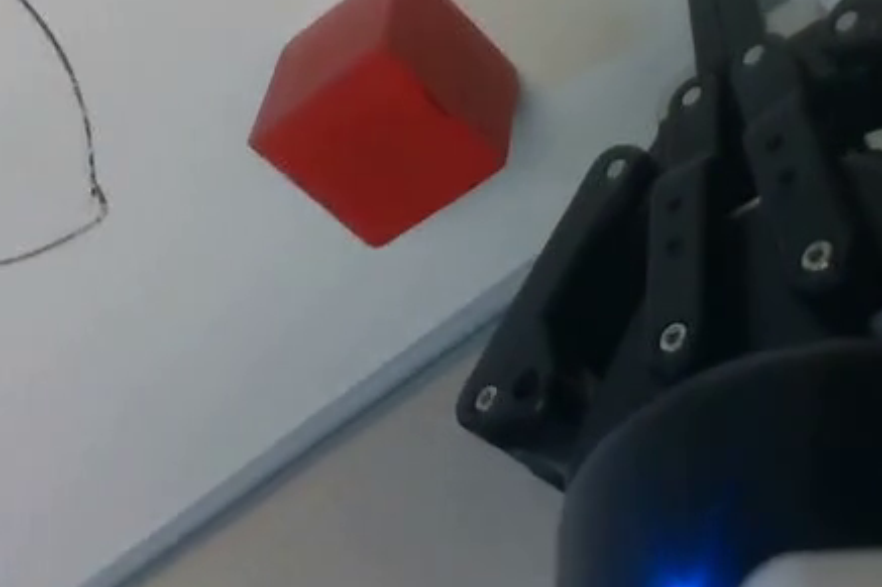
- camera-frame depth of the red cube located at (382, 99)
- 30.9 centimetres.
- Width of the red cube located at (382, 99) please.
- 6.8 centimetres.
